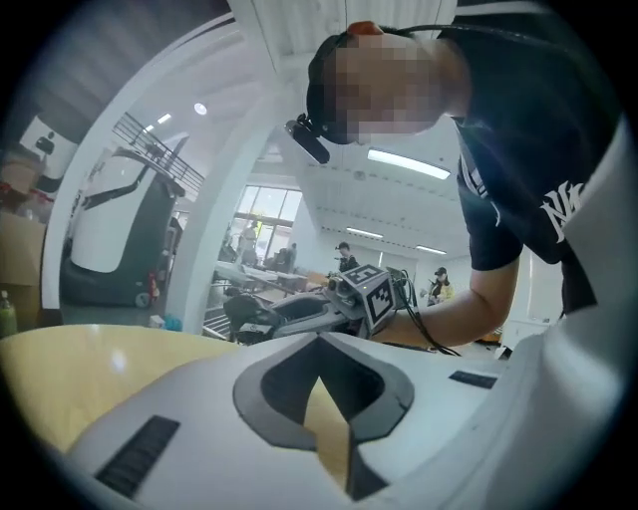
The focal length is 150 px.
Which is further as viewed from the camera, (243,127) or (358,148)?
(358,148)

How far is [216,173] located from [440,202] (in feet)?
12.14

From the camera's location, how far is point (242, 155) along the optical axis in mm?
992

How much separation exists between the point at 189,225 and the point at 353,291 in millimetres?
1220

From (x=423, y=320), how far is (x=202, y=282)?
1244 mm

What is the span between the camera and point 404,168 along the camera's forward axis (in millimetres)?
2145

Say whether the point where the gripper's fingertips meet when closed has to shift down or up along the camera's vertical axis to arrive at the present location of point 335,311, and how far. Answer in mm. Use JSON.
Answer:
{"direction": "down", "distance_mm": 23}

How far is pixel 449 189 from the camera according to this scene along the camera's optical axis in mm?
2181

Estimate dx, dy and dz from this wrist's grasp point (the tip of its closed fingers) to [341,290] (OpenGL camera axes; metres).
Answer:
(0.024, 0.001, -0.119)

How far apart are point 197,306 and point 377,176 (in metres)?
3.17

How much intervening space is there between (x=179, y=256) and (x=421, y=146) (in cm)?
296.9

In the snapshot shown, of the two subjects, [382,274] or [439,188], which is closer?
[382,274]

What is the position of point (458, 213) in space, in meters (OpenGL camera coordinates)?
(3.131, 0.976, -2.680)

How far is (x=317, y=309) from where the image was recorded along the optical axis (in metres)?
0.23

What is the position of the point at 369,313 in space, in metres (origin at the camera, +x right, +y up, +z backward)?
(0.065, -0.075, -0.188)

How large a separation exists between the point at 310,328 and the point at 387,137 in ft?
8.15

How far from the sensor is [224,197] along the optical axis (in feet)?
3.16

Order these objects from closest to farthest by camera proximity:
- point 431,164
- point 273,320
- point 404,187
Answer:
point 273,320 < point 431,164 < point 404,187

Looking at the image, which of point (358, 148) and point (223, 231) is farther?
point (358, 148)

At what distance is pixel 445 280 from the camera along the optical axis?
7.574 feet

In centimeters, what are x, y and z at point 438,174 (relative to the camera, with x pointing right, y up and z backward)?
(162.4, 113.0, -163.1)

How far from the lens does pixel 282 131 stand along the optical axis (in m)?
1.63

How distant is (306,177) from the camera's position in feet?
9.28

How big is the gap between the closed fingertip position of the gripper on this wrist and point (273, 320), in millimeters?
103

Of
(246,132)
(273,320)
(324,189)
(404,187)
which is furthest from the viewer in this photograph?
(324,189)

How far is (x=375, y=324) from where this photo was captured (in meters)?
0.20

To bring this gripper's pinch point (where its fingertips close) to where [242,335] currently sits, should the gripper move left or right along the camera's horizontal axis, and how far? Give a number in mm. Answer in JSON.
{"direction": "left", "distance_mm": 107}
